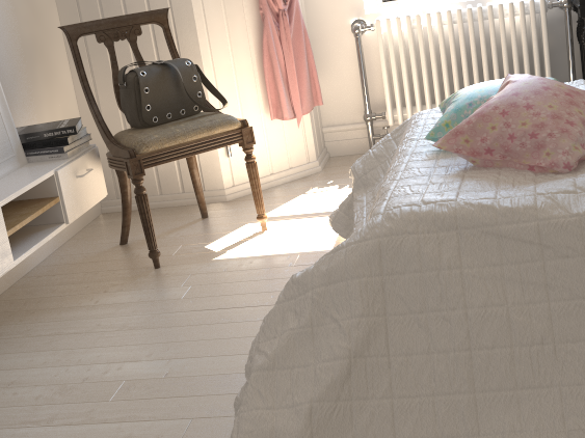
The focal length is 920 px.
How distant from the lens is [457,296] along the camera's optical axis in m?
1.82

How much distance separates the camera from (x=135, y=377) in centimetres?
254

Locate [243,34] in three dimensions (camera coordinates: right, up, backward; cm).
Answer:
(-22, 82, -406)

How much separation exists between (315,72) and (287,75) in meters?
0.18

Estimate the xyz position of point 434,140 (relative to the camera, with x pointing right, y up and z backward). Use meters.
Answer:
(0.37, 0.20, -2.36)

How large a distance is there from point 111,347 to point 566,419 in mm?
1479

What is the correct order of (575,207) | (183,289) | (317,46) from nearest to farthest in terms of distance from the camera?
1. (575,207)
2. (183,289)
3. (317,46)

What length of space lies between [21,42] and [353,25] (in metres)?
1.54

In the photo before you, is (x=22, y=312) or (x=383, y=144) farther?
(x=22, y=312)

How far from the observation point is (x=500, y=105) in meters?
2.14

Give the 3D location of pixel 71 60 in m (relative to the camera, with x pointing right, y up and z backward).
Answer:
(-0.98, 0.70, -4.08)

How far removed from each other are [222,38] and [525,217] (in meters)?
2.46

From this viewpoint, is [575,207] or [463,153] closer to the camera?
[575,207]

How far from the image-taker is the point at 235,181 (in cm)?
417

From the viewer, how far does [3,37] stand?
3.56m

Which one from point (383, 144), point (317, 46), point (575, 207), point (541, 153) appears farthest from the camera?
point (317, 46)

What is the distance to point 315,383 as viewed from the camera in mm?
1811

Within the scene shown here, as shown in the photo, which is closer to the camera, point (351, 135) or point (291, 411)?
point (291, 411)

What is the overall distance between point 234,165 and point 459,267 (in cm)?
241

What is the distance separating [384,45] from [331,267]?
266cm

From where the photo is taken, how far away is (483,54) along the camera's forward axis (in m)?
4.21

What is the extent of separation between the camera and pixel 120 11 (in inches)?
156

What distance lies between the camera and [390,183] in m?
2.17
